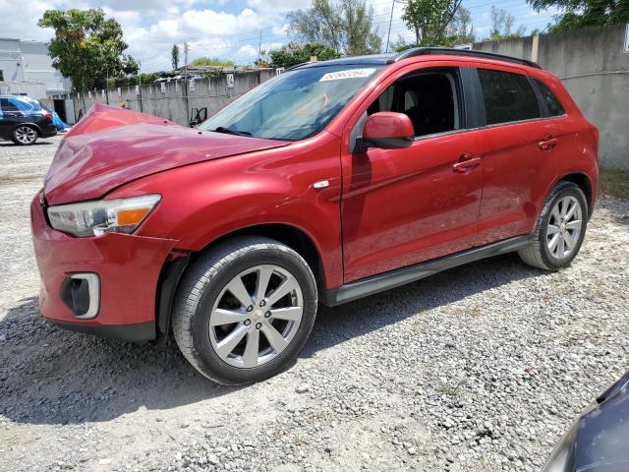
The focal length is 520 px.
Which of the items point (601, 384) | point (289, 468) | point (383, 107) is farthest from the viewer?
point (383, 107)

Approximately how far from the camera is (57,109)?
37.7 m

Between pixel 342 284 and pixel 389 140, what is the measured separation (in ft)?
2.87

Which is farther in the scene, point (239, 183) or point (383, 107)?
point (383, 107)

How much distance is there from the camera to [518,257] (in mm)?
4715

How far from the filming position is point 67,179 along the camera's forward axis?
8.54ft

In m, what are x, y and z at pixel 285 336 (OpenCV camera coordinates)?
(-0.16, 0.56, 2.85)

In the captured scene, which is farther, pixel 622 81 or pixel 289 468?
pixel 622 81

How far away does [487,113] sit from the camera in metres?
3.68

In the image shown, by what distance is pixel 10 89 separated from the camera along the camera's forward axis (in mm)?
43062

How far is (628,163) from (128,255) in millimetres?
8770

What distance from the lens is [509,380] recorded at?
111 inches

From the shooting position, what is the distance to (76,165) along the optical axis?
2713 millimetres

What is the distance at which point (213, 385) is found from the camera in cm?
282

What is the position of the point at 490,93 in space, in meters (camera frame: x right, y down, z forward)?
(1.28, -1.03, 3.76)

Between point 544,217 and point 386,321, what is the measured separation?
161 centimetres

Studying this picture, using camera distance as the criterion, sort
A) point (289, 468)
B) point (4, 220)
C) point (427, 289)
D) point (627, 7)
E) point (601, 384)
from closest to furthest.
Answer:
point (289, 468), point (601, 384), point (427, 289), point (4, 220), point (627, 7)

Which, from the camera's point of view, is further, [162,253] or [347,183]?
[347,183]

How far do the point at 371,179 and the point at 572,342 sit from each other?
163 centimetres

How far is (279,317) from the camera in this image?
9.09ft

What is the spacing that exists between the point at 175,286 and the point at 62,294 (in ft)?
1.85

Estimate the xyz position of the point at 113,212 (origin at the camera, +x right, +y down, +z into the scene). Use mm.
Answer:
(-923, -106, 2375)

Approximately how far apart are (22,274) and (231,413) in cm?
297
